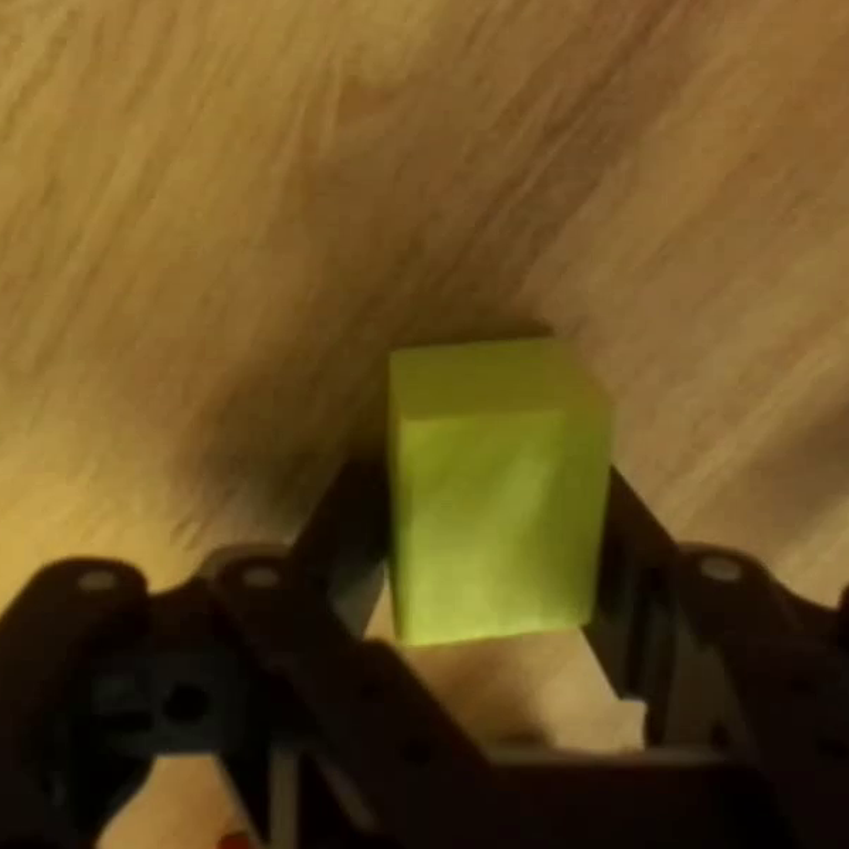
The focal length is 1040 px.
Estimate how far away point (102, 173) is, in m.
0.142
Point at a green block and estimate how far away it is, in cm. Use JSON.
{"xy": [501, 408], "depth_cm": 13.4}
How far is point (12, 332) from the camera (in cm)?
14.8
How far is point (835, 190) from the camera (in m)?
0.158
